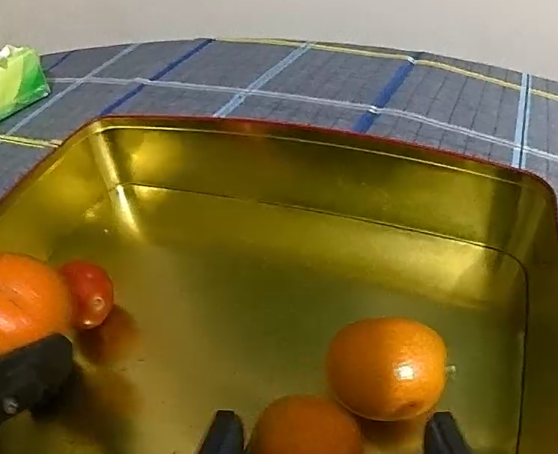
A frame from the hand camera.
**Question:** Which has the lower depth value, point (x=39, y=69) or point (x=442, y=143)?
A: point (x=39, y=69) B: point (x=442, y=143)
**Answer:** B

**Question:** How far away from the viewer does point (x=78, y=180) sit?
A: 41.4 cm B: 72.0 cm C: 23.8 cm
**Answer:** C

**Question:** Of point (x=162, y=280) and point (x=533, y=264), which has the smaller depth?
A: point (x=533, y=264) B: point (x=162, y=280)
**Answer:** A

